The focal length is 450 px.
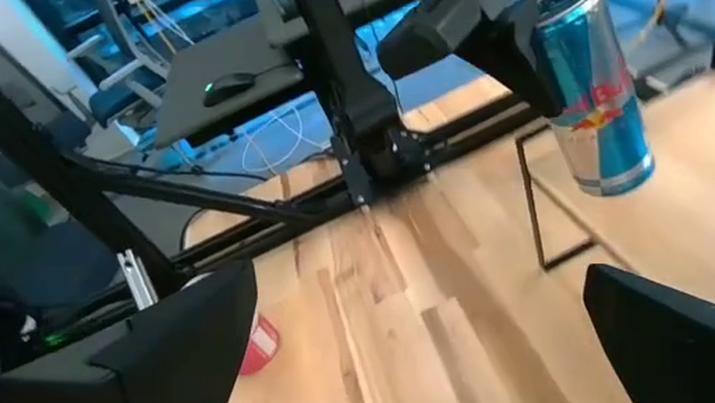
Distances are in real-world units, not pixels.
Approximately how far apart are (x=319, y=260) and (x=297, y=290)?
5.3cm

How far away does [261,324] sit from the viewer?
20.69 inches

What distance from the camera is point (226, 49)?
4.184 feet

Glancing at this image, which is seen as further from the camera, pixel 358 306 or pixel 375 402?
pixel 358 306

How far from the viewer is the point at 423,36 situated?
7.87 inches

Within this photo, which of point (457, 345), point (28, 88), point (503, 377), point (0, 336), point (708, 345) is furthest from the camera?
point (28, 88)

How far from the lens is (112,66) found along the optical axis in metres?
2.956

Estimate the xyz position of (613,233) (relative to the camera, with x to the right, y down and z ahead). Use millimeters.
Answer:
(185, 23, 313)

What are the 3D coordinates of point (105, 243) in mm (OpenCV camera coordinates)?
(-333, 56, 620)

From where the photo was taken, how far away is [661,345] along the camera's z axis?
0.078 meters

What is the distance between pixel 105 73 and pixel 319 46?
3017 millimetres

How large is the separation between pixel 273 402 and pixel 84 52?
10.783 feet

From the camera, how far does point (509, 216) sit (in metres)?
0.557

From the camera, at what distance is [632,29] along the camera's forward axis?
215.8 centimetres

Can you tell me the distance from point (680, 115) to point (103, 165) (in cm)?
63.0

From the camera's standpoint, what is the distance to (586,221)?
331 millimetres

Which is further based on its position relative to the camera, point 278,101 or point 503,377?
point 278,101
